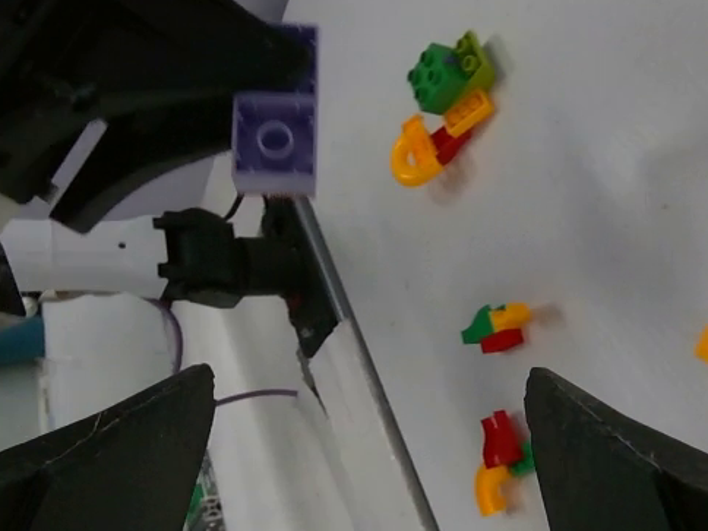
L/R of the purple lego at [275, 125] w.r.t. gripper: left
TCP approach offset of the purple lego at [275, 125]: 11.1 centimeters
